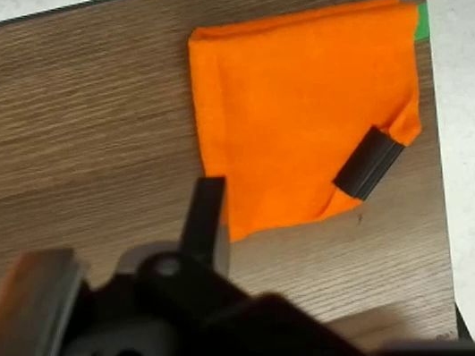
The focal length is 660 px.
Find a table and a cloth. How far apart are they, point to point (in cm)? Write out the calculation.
Table: pixel (14, 119), depth ≈ 40.8 cm
Cloth: pixel (305, 110), depth ≈ 44.5 cm
Offset across the image ≈ 18.1 cm
Depth offset = 44.5 − 40.8 = 3.7 cm
Total distance = √(offset across the image² + depth offset²) = √(18.1² + 3.7²) = 18.5 cm
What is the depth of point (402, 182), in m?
0.498
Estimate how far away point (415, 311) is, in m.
0.549
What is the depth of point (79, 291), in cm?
10.8
